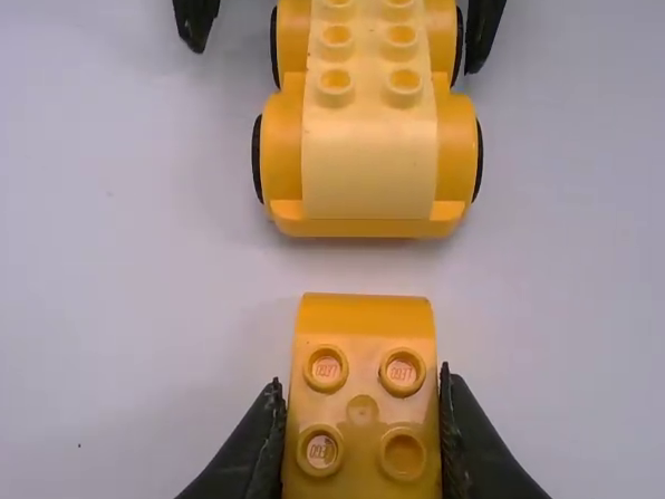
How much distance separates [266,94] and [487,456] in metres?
0.138

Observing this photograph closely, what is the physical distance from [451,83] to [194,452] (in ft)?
0.433

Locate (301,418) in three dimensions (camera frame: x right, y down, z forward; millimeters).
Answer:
(-6, 33, 85)

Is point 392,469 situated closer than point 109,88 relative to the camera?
Yes

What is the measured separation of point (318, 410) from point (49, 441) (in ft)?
0.246

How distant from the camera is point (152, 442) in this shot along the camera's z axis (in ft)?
0.348

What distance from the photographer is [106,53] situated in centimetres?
17.2

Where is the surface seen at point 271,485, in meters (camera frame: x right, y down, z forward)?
(-0.010, 0.039, 0.072)

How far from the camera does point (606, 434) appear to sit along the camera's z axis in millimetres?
104

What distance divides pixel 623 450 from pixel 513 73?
0.129 metres

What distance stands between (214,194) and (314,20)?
0.195 ft

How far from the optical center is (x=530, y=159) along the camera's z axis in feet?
0.469

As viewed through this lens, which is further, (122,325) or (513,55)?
(513,55)

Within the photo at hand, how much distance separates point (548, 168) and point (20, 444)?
0.169 meters

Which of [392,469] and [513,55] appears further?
[513,55]

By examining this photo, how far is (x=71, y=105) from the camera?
159 mm

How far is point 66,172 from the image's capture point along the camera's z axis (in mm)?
145

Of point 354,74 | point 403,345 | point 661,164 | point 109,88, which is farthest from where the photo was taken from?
point 109,88

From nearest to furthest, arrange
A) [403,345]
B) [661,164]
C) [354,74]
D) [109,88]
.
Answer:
[403,345], [354,74], [661,164], [109,88]

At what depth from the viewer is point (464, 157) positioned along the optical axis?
0.108 metres

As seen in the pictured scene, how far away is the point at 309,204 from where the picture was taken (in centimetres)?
11.3

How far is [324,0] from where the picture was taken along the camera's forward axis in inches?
4.84

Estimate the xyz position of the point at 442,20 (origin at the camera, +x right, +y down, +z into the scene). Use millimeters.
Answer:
(33, -68, 129)
